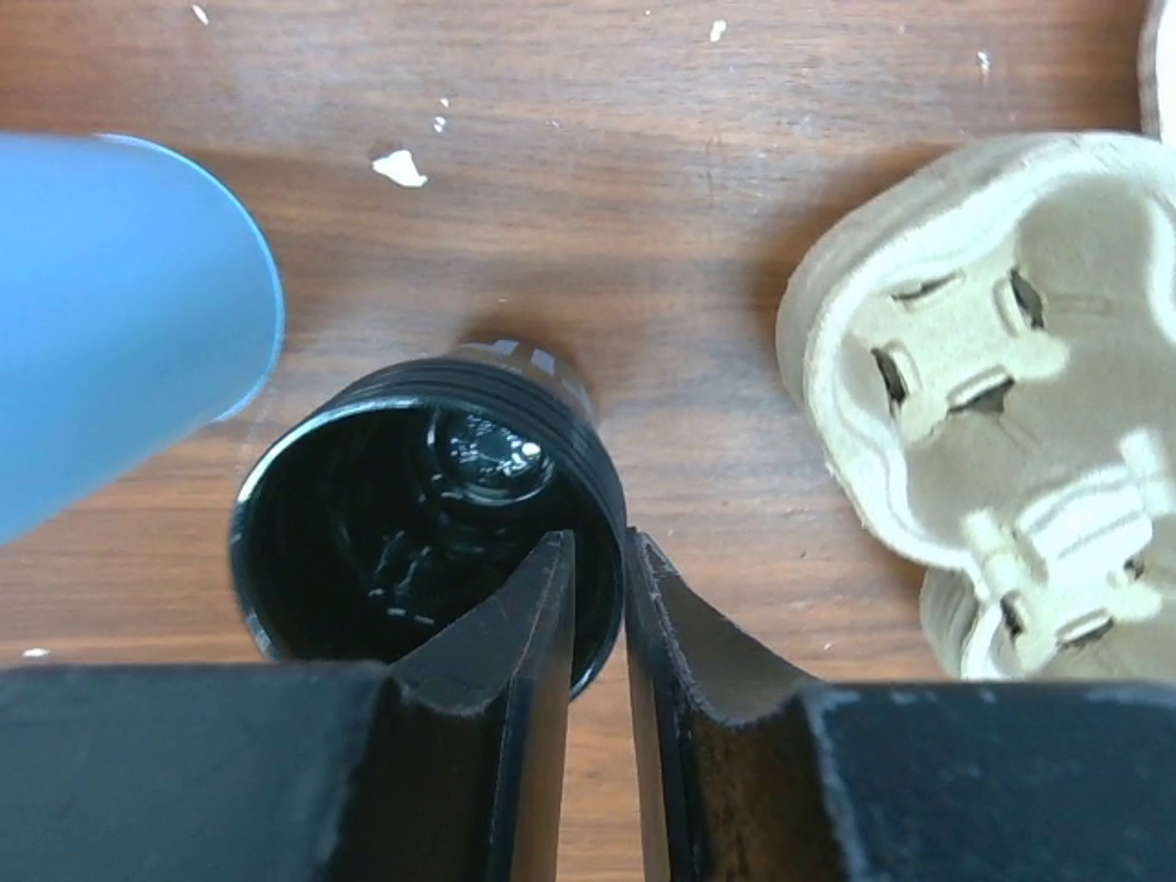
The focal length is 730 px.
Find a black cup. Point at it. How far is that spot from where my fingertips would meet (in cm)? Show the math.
Where the fingertips would meet: at (595, 539), depth ≈ 14.9 cm
Black cup: at (394, 509), depth ≈ 20.8 cm
Ahead = object depth - fingertip depth = 20.8 - 14.9 = 5.9 cm
Right of the fingertips ≈ -5.9 cm
Down from the fingertips ≈ -0.1 cm
Total distance = √(ahead² + right² + down²) = √(5.9² + (-5.9)² + (-0.1)²) = 8.3 cm
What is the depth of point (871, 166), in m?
0.241
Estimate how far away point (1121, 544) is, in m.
0.207
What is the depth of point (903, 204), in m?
0.187
